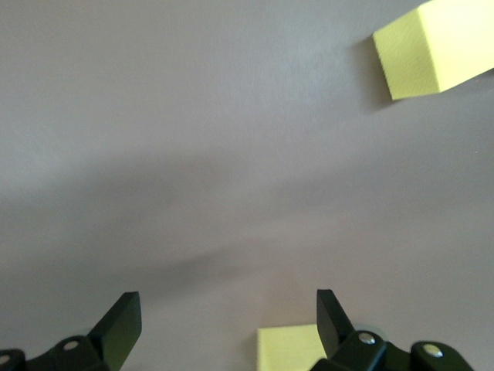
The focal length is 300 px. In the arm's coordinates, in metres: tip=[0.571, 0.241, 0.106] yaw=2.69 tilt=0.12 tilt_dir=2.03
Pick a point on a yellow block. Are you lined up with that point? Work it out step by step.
Yellow block: pixel (436, 46)
Going straight down, the gripper lands at: (224, 230)
Gap right in the picture: about 0.148 m
Gap up in the picture: about 0.144 m
Picture right, in the arm's axes = (cos(yaw), sin(yaw)) = (cos(2.69), sin(2.69)) = (-0.900, 0.436)
Picture up, in the arm's axes = (-sin(yaw), cos(yaw)) = (-0.436, -0.900)
Move = gap right * picture right + gap up * picture up = 0.148 * (-0.900, 0.436) + 0.144 * (-0.436, -0.900) = (-0.196, -0.065) m
New position = tip + move = (0.571, 0.241) + (-0.196, -0.065) = (0.375, 0.176) m
Distance to move = sqrt((-0.196)^2 + (-0.065)^2) = 0.206 m
Lined up (within 0.02 m)? 0.206 >= 0.02, so no
